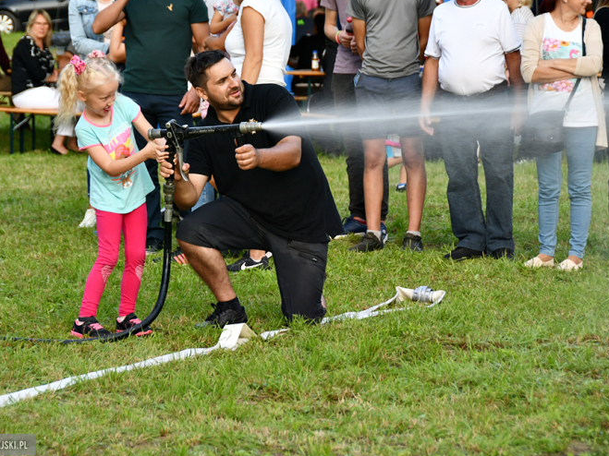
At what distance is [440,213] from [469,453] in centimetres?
950

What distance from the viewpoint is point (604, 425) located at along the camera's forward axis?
624 centimetres

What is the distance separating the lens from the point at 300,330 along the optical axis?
8.60m

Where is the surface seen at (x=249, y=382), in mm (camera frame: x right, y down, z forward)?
(-262, 743, 7205)

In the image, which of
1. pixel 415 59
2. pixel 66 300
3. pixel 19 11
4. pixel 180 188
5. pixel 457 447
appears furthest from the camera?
pixel 19 11

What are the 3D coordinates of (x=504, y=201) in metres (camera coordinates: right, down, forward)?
(1.56, -0.21, 11.74)

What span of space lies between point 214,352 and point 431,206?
808cm

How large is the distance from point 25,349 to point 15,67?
15.8 meters

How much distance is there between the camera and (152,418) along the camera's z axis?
6485 mm

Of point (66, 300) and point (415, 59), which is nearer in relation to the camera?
point (66, 300)

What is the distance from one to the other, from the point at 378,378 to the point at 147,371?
3.82 ft

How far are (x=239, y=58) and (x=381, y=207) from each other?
2.13 meters

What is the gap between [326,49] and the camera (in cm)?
1978

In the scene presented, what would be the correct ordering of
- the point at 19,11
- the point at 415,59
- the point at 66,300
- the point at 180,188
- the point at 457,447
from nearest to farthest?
the point at 457,447 → the point at 180,188 → the point at 66,300 → the point at 415,59 → the point at 19,11

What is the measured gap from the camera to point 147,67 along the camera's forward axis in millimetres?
12069

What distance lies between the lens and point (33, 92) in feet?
76.7

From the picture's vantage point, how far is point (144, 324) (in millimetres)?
8474

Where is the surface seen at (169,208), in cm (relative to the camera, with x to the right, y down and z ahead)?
(-73, -11, 811)

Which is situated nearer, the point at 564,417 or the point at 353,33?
the point at 564,417

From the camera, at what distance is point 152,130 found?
790 centimetres

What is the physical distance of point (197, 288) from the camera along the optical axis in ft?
34.6

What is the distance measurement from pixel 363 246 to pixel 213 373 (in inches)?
203

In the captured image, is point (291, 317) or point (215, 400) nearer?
point (215, 400)
